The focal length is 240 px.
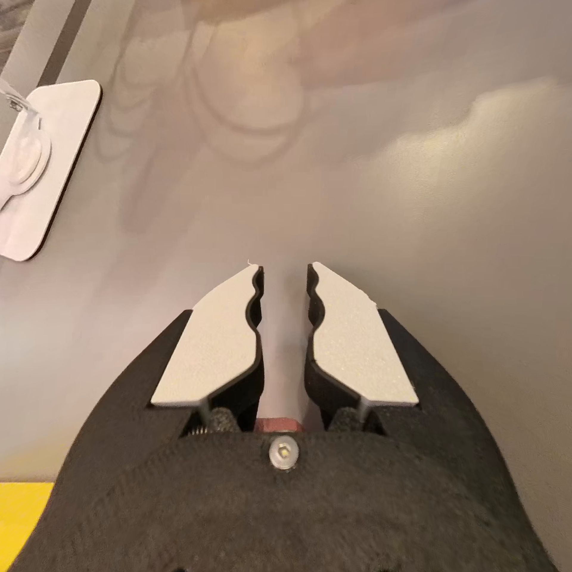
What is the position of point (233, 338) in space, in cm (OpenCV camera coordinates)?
(-1.7, 1.8, 8.0)

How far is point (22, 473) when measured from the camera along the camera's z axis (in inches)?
8.08

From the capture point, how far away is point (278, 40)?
0.20 m

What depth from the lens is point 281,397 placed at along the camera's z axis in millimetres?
145

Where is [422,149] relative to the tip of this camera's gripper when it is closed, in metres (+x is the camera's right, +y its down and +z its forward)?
(0.083, -0.073, 0.003)

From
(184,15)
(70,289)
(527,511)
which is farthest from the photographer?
(184,15)

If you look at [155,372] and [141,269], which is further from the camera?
[141,269]

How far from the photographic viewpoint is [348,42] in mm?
179

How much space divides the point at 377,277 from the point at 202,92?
23.2 centimetres

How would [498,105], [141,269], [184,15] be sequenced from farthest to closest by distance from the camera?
[184,15]
[141,269]
[498,105]

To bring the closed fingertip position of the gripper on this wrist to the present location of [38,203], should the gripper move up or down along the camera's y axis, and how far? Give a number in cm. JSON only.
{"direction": "up", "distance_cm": 8.4}

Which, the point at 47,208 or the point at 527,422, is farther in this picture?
the point at 47,208

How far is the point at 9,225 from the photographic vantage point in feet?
0.93

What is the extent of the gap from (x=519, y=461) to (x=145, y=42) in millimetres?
467

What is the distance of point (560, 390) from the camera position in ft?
0.35

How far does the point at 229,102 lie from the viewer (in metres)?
0.21

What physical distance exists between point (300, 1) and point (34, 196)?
341 millimetres

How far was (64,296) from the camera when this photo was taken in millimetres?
232

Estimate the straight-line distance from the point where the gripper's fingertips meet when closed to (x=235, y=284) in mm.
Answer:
43

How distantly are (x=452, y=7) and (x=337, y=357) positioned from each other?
23.8cm

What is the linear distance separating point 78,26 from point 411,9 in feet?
1.45

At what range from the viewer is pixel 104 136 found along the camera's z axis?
26.2 centimetres

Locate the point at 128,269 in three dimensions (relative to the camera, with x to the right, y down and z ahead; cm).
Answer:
(-13.8, -1.5, 21.0)

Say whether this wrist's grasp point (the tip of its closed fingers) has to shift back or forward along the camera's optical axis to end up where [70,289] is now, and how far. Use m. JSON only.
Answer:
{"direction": "forward", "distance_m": 0.088}

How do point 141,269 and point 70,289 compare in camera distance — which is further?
point 70,289

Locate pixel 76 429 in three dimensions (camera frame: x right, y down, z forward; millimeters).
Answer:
(-170, 117, 195)

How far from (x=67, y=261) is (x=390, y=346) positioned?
1.002 feet
